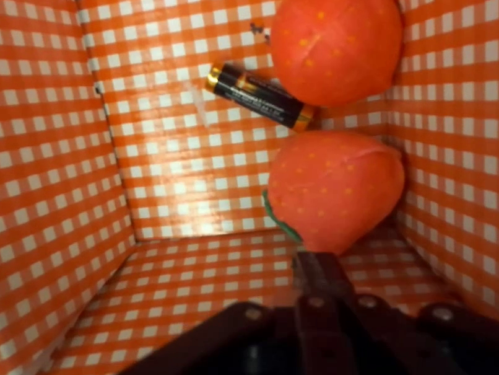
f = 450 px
<question>Dragging the toy to the left in the image: away from the centre or toward the centre? Format: JSON</question>
<answer>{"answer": "toward the centre"}</answer>
<question>Imagine showing someone this image flipped left-to-right; which object would they see farther right, the toy or the cylindrical black-and-gold battery at (234, 84)? Format: JSON</question>
<answer>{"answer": "the cylindrical black-and-gold battery"}</answer>
<question>Going by the picture, should the box at (91, 168) be shifted right or left to make it less off-centre? Format: JSON</question>
<answer>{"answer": "right"}</answer>
